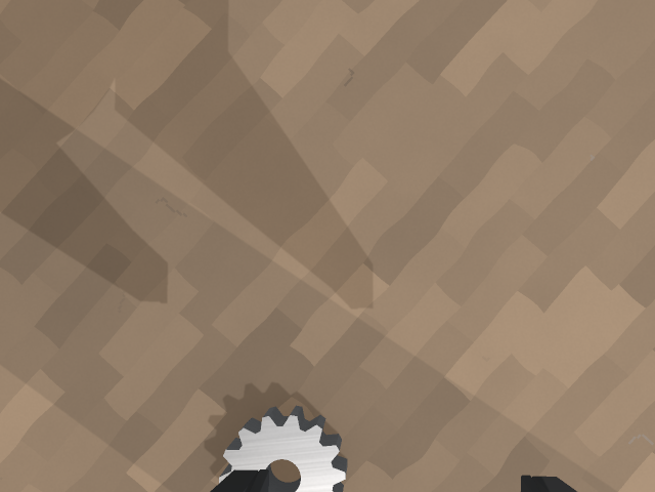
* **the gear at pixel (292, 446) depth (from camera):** 215 mm.
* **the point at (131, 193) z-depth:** 235 mm.
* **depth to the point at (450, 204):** 227 mm.
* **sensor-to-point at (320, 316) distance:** 229 mm.
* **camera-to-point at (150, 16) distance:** 235 mm.
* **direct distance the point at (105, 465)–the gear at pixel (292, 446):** 62 mm.
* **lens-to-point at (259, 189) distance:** 232 mm.
